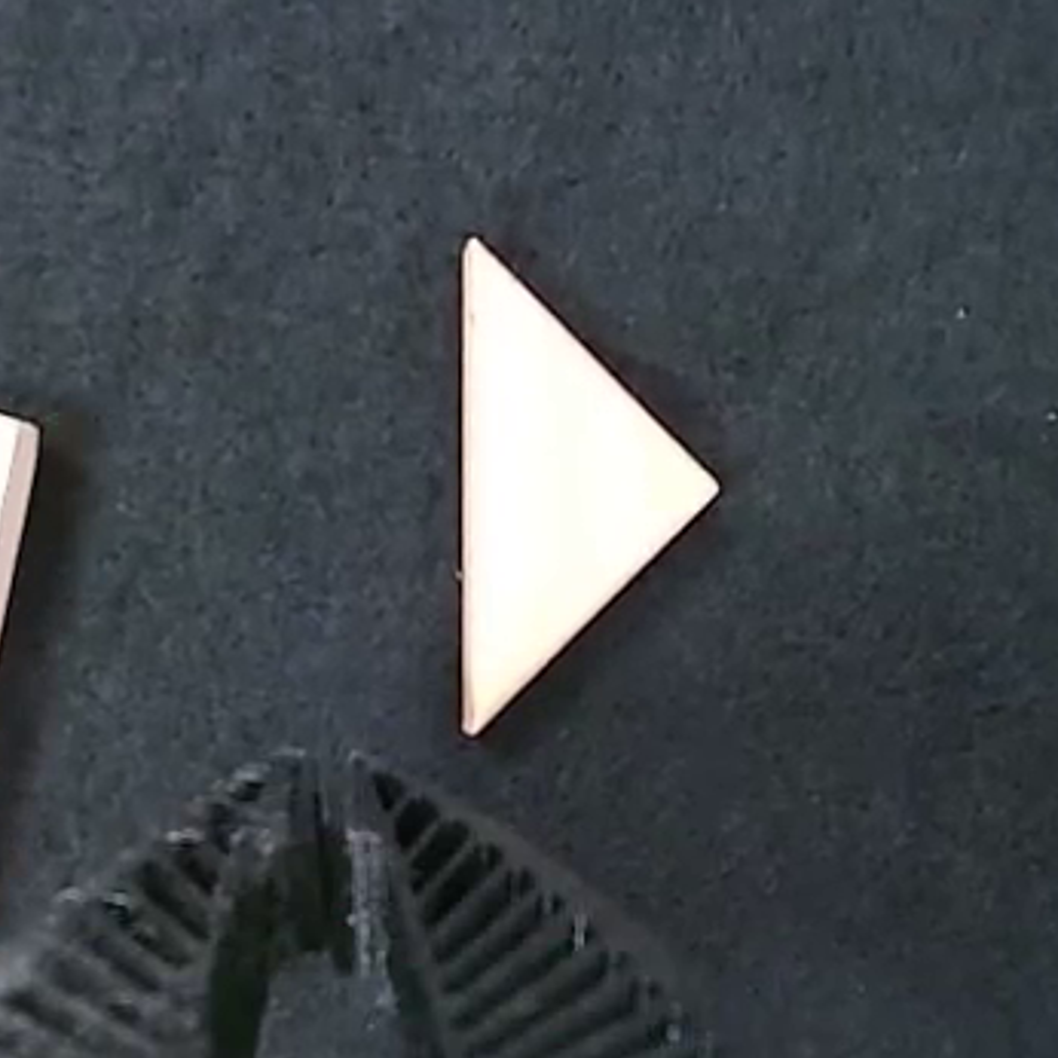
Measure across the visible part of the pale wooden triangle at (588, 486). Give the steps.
Real size ≈ 2.6 cm
Edge pixels: (460, 486), (717, 486)
Size in the image = 717 - 460 = 257 px
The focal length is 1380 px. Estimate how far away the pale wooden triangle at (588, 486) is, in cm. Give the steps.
Distance = focal length × real size / size in the image = 1380 × 2.6 / 257 = 14.0 cm
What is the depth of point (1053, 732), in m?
0.148
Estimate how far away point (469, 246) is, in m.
0.143
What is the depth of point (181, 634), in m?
0.144
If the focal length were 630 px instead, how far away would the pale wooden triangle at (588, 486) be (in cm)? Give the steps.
Distance = focal length × real size / size in the image = 630 × 2.6 / 257 = 6.4 cm
